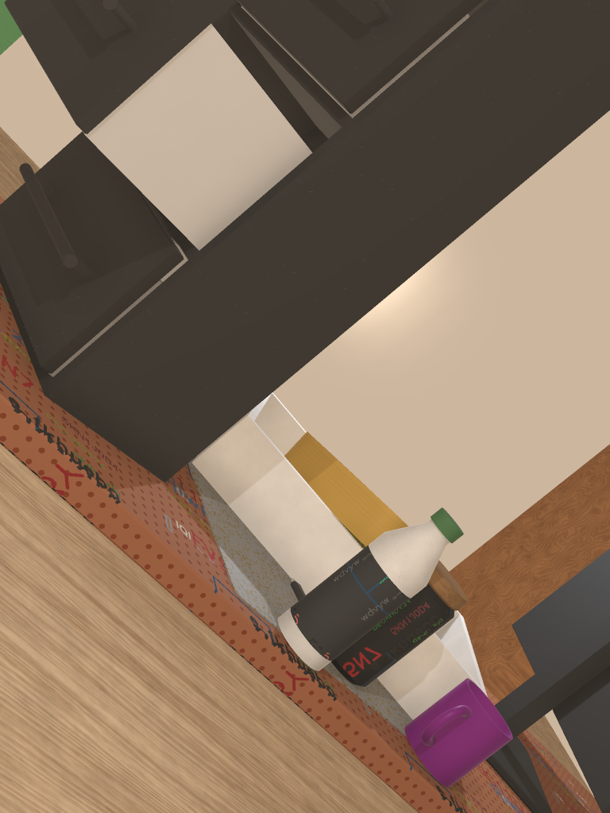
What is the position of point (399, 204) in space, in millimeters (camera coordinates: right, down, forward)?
(78, -166, 918)

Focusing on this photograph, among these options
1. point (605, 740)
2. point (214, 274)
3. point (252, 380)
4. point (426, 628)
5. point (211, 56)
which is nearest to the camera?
point (211, 56)

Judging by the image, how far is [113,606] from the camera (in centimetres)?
240.9

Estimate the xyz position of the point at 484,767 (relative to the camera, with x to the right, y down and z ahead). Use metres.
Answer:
(0.206, 0.416, 1.290)

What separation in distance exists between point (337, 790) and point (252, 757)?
0.41 metres

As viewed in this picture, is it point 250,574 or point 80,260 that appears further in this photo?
point 250,574

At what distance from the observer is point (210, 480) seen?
113.3cm

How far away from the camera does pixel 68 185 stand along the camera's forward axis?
1009 mm

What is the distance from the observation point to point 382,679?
3.780 ft

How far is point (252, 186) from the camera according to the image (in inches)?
34.34

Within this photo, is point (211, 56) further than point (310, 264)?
No

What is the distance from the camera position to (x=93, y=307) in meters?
0.90

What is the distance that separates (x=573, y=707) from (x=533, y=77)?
805 mm

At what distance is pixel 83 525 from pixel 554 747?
4.38 m

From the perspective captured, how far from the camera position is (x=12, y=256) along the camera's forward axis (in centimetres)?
99.9

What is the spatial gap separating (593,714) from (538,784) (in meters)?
0.17

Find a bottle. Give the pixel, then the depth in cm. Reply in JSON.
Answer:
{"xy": [366, 590], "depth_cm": 96.2}

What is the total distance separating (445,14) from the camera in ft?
2.77
